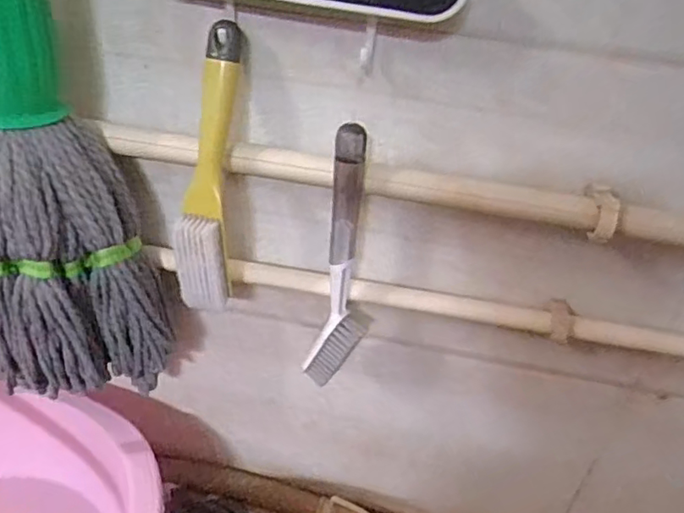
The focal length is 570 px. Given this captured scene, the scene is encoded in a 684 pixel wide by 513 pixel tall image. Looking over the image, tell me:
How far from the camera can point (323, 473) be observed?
28.67 inches

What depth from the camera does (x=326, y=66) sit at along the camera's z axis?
17.03 inches

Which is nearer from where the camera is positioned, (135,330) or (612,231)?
(612,231)

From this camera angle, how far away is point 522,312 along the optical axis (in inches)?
19.72

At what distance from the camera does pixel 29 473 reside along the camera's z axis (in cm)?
63.7

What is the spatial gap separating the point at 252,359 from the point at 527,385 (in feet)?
0.962

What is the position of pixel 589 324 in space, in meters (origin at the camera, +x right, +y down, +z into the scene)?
(0.217, 0.060, 0.496)

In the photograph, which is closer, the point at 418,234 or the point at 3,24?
the point at 3,24

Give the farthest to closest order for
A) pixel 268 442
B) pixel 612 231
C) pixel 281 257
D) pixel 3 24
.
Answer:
1. pixel 268 442
2. pixel 281 257
3. pixel 612 231
4. pixel 3 24

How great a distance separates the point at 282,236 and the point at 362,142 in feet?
0.481

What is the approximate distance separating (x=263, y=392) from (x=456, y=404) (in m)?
0.219

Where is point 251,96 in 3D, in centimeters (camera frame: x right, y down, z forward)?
(-7.3, -12.9, 45.6)

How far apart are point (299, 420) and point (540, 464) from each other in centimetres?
28.1

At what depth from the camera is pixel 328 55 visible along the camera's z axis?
1.403ft

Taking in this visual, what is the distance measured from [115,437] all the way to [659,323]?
0.543m

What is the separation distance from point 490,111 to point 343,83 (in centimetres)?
11.8

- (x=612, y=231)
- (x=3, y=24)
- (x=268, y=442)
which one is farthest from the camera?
(x=268, y=442)

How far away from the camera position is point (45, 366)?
48.6 centimetres

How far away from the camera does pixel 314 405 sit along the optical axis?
0.659 m

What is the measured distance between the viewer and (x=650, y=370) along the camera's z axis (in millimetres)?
525

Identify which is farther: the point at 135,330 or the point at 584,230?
the point at 135,330

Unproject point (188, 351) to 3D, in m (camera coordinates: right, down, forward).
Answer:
(-0.171, 0.106, 0.632)

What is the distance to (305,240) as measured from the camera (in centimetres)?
52.4
